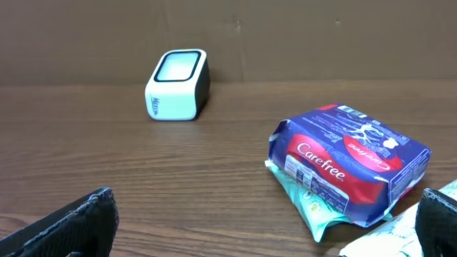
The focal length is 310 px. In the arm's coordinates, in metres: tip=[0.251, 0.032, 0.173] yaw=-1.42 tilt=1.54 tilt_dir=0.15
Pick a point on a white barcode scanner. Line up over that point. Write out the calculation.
White barcode scanner: at (179, 83)
Going straight down, the gripper lands: below the image
Offset right in the image ~ -0.158 m
Offset up in the image ~ 0.400 m
Image right, in the arm's axes = (cos(yaw), sin(yaw)) = (cos(-1.42), sin(-1.42)) = (0.150, -0.989)
Image up, in the arm's axes = (-sin(yaw), cos(yaw)) = (0.989, 0.150)
Move = offset right * image right + offset up * image up = -0.158 * (0.150, -0.989) + 0.400 * (0.989, 0.150) = (0.372, 0.216) m
Target = tip + move = (0.251, 0.032) + (0.372, 0.216) = (0.623, 0.248) m
Length of the move = sqrt(0.372**2 + 0.216**2) = 0.430 m
Lined up already (within 0.02 m)? 0.430 >= 0.02, so no
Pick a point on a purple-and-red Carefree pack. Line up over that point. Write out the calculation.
Purple-and-red Carefree pack: at (349, 156)
Going straight down, the gripper lands: below the image
Offset right in the image ~ 0.065 m
Offset up in the image ~ 0.153 m
Image right, in the arm's axes = (cos(yaw), sin(yaw)) = (cos(-1.42), sin(-1.42)) = (0.150, -0.989)
Image up, in the arm's axes = (-sin(yaw), cos(yaw)) = (0.989, 0.150)
Move = offset right * image right + offset up * image up = 0.065 * (0.150, -0.989) + 0.153 * (0.989, 0.150) = (0.161, -0.041) m
Target = tip + move = (0.251, 0.032) + (0.161, -0.041) = (0.412, -0.009) m
Length of the move = sqrt(0.161**2 + (-0.041)**2) = 0.166 m
Lined up already (within 0.02 m)? 0.166 >= 0.02, so no
